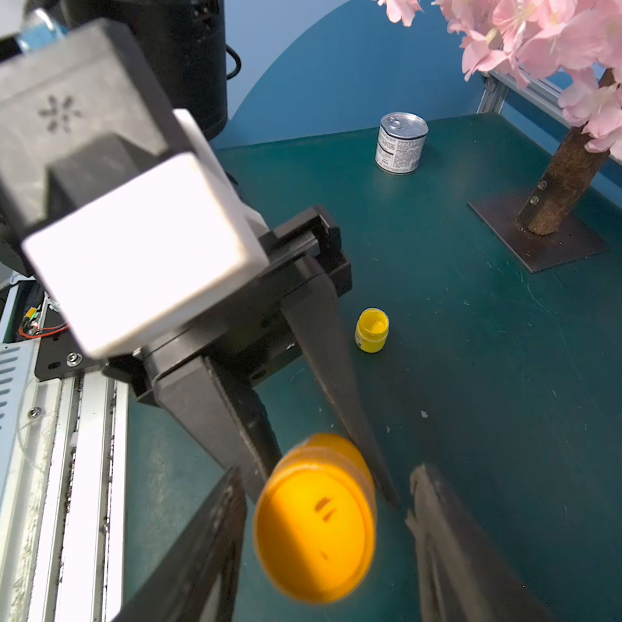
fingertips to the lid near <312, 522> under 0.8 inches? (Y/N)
Y

